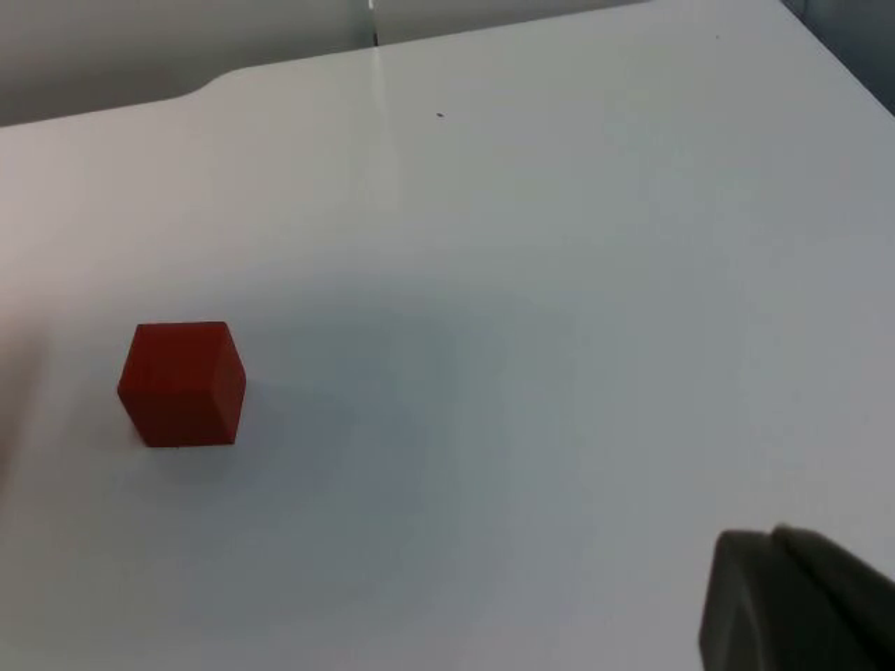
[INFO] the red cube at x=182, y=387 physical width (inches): 3
